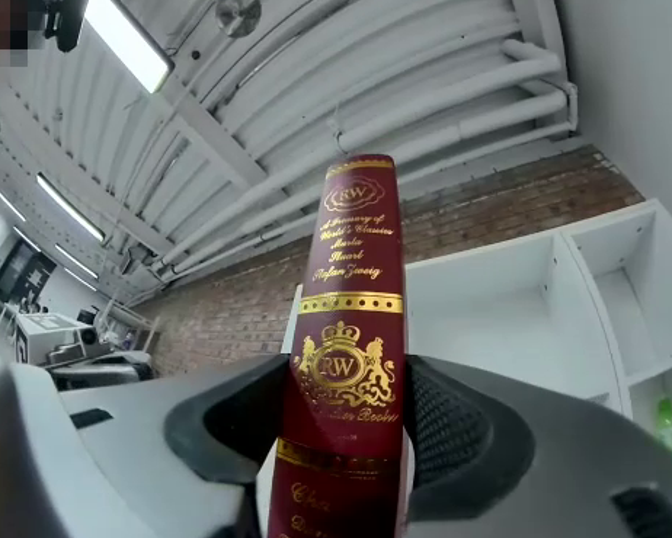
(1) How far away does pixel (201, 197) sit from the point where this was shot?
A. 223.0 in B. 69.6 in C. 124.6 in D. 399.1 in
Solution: B. 69.6 in
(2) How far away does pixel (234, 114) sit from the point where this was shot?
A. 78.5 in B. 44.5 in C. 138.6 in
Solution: B. 44.5 in
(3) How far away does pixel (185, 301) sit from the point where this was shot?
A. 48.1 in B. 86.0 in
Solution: B. 86.0 in
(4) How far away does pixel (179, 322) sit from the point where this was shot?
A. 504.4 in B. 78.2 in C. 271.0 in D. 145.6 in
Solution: B. 78.2 in
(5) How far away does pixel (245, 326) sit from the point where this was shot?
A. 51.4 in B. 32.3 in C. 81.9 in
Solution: A. 51.4 in
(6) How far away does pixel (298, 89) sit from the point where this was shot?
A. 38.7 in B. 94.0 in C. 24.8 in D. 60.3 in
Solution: A. 38.7 in
